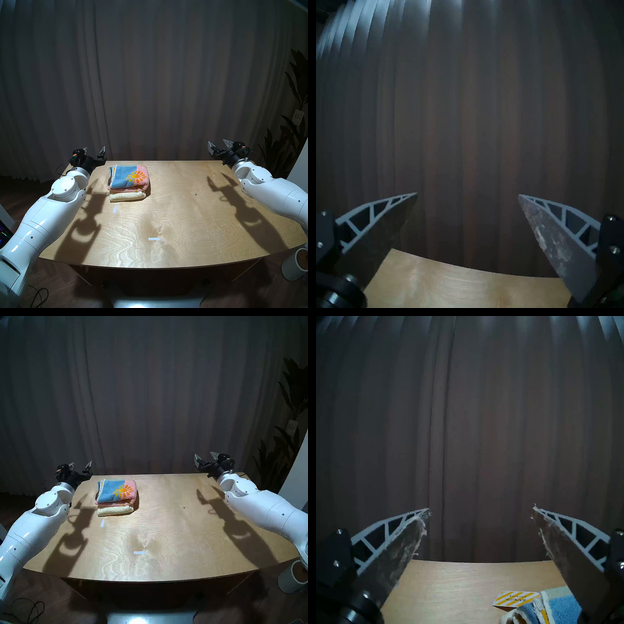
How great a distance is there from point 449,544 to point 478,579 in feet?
2.211

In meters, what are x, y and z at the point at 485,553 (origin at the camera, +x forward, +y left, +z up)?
(0.918, -0.089, -0.530)

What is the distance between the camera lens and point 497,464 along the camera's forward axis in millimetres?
841

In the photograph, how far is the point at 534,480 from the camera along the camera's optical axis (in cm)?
83.8

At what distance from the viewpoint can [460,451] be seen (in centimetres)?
83.9

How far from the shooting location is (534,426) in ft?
2.622

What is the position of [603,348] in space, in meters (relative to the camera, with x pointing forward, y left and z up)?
(0.708, -0.889, 0.832)

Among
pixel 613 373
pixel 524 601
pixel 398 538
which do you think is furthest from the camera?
pixel 613 373

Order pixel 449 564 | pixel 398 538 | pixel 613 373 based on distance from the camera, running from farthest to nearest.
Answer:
1. pixel 613 373
2. pixel 449 564
3. pixel 398 538

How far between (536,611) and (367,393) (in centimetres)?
112.0

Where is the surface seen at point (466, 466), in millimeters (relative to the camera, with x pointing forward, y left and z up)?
(848, 20, 23)

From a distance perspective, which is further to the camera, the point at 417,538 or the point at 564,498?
the point at 564,498

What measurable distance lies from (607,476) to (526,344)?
0.945 m

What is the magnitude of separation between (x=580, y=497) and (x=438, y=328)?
4.315 feet

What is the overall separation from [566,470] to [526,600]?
787 millimetres

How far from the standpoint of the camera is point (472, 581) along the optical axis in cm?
28.8

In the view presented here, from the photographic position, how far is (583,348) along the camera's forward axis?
0.721m

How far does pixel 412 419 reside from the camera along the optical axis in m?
0.818

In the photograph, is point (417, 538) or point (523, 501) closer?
point (417, 538)

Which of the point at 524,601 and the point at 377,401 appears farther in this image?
the point at 377,401

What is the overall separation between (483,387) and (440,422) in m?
0.300

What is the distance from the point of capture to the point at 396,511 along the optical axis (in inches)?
34.84

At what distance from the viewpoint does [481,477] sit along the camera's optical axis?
0.854m
